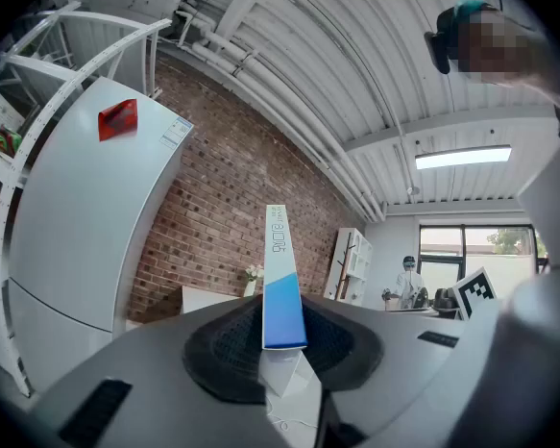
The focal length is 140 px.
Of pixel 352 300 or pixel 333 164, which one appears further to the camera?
pixel 352 300

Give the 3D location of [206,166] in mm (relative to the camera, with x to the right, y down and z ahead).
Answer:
(-593, -460, 1064)

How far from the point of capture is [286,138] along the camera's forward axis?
162.4 cm

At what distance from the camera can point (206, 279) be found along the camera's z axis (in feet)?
3.380

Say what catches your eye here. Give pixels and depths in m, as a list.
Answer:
- box (281, 284): 0.103 m

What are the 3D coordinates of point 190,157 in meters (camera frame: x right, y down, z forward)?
(-0.698, -0.523, 0.988)

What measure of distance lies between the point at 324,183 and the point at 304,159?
18.44 inches

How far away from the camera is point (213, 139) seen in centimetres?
109.8

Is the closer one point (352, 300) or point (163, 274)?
point (163, 274)

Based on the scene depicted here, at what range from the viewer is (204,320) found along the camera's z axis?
2.71 inches

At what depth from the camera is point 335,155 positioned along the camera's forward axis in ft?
5.676

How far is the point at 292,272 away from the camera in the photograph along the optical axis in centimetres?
11.0

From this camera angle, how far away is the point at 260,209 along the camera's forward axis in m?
1.367

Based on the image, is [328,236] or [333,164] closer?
[333,164]

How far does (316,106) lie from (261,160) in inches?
40.39

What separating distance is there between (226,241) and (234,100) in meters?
1.420

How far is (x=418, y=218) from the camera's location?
230.4cm

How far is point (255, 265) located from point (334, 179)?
5.630ft
